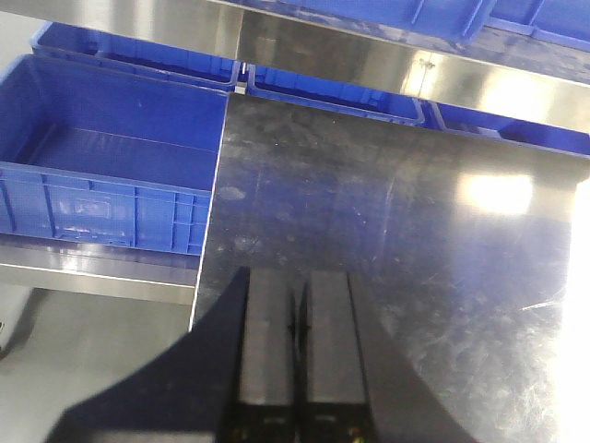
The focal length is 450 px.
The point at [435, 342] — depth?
Seen from the camera, the point at [435, 342] lies at a depth of 34.7cm.
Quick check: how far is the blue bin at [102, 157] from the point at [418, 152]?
The point at [418, 152] lies at a distance from the blue bin at [102, 157] of about 67.1cm.
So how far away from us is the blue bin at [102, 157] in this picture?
The blue bin at [102, 157] sits 93.6cm from the camera.
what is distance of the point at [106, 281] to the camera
The point at [106, 281] has a depth from the camera of 73.9cm.
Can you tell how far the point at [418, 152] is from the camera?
The photo places the point at [418, 152] at a depth of 51.4cm.
